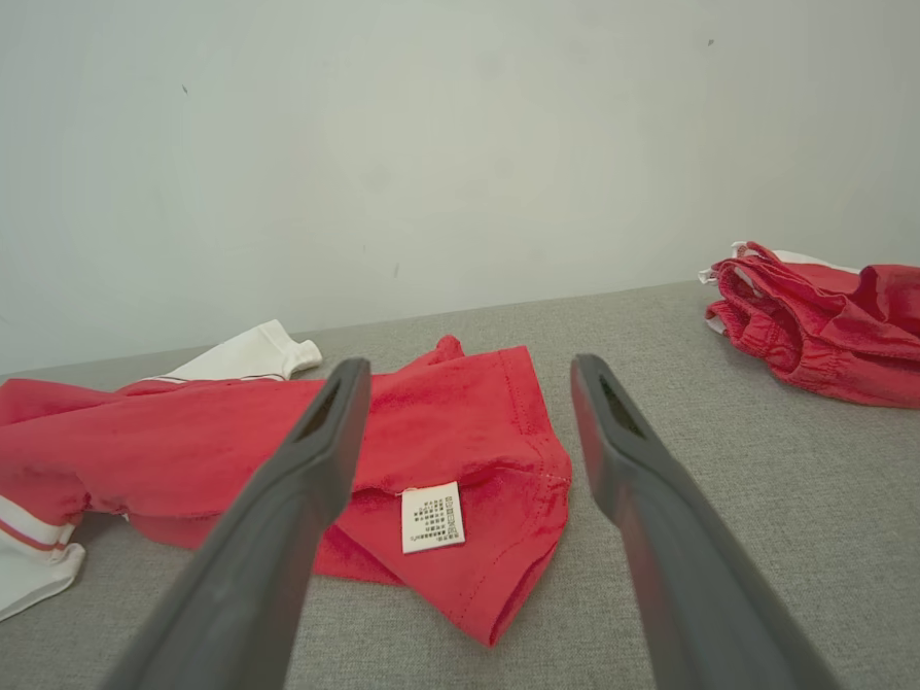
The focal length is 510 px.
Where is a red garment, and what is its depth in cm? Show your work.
Pixel: (883, 336)
Edges: (882, 405), (904, 266)
Apparent size = sqrt((904 - 882)^2 + (405 - 266)^2) = 141 px
Actual size: about 7.8 cm
Depth = focal length * actual size / apparent size = 510 * 7.8 / 141 = 28.2 cm
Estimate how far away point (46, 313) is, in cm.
68.7
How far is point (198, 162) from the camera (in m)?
0.593
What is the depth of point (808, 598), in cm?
19.4
